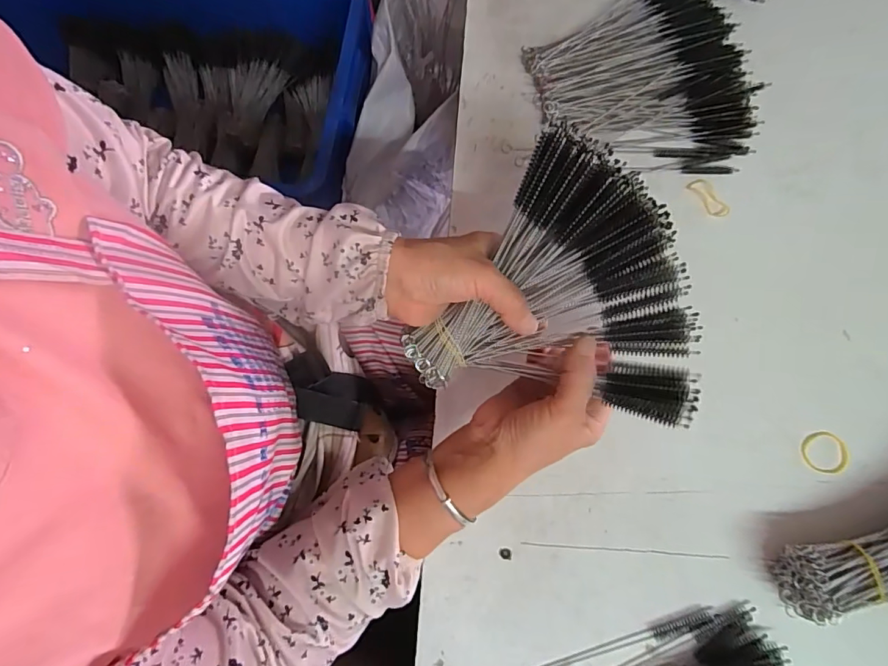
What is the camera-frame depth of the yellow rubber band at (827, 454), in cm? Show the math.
Opposite edges: (799, 452), (848, 452)
Actual span parallel to the image plane ≈ 4.1 cm
Apparent span = 848 - 799 = 49 px
Focal length ≈ 480 px
Depth = focal length × actual span / apparent span = 480 × 4.1 / 49 = 40.2 cm
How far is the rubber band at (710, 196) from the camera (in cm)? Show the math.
Opposite edges: (693, 180), (723, 216)
Actual span parallel to the image plane ≈ 4.5 cm
Apparent span = √((723 - 693)² + (216 - 180)²) = 47 px
Depth = focal length × actual span / apparent span = 480 × 4.5 / 47 = 46.0 cm
